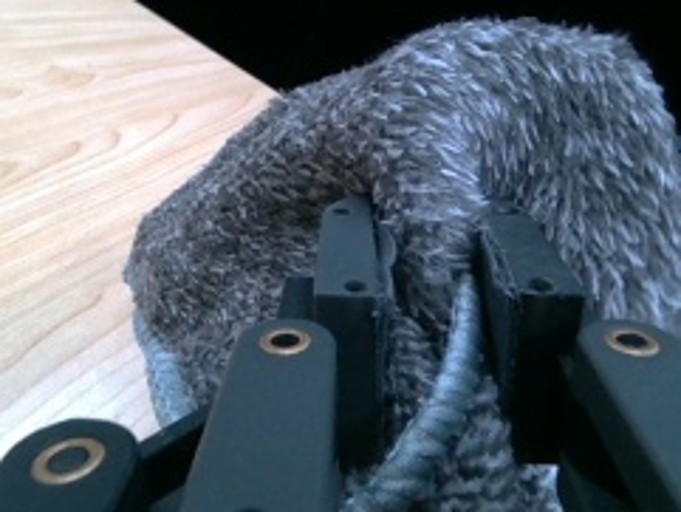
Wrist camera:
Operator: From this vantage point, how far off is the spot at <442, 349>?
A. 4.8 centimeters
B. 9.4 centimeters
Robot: B.
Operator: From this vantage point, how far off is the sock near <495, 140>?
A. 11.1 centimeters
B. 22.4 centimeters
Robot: A.
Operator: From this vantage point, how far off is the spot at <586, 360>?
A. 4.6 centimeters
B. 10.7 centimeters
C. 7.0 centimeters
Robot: C.
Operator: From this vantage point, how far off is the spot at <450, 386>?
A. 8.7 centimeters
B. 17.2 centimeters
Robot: A.
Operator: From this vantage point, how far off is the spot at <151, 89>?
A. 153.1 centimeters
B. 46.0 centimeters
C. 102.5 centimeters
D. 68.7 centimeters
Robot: B.
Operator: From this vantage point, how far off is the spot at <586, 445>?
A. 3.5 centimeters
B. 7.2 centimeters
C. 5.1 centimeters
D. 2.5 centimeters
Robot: B.
